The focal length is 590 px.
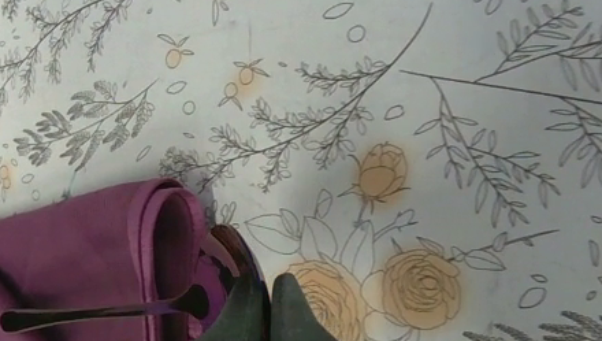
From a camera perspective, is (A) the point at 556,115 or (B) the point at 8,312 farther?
(B) the point at 8,312

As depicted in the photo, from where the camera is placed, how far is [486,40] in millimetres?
181

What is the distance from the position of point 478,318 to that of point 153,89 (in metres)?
0.161

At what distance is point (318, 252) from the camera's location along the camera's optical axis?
0.211 metres

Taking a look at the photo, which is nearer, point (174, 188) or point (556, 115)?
point (556, 115)

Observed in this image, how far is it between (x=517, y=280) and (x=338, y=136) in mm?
75

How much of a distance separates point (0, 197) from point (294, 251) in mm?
197

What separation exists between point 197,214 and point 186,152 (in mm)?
30

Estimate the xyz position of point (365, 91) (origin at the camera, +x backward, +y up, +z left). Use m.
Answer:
(-0.202, 0.026, -0.021)

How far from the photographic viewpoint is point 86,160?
0.281m

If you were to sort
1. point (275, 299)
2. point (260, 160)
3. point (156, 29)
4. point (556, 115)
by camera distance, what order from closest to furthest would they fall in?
point (275, 299) < point (556, 115) < point (260, 160) < point (156, 29)

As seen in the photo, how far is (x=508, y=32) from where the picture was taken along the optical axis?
17.8 cm

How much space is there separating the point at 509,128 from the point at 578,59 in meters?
0.025

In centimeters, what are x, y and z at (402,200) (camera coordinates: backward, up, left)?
(-19.4, -1.0, -3.3)

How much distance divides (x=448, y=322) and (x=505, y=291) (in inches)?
0.83

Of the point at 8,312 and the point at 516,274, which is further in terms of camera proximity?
the point at 8,312

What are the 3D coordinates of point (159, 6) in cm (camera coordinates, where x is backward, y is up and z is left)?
(-25.4, 6.9, 6.0)

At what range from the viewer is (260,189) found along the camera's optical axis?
0.225 metres

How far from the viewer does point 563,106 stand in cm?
16.9

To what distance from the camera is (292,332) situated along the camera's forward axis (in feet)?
0.329

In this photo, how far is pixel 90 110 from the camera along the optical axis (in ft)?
0.915

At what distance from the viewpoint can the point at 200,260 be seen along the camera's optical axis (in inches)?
8.87

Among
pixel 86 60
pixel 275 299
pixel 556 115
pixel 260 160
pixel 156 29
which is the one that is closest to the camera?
pixel 275 299
